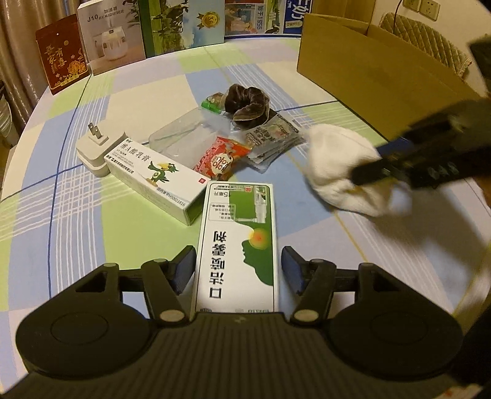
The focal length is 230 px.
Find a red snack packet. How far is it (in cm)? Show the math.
Location: (215, 164)
Edge pixels: (208, 148), (231, 166)
Apparent size = √((231 − 208)² + (166 − 148)²) = 29 px
True size ≈ 3.1 cm
Distance = focal length × true size ÷ apparent size = 230 × 3.1 ÷ 29 = 24.6 cm
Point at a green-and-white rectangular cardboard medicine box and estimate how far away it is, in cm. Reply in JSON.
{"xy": [169, 184], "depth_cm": 19.9}
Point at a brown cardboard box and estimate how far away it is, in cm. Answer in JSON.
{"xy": [380, 76], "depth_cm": 24.9}
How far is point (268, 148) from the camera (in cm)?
24.4
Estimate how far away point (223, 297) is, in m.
0.135
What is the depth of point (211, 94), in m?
0.342
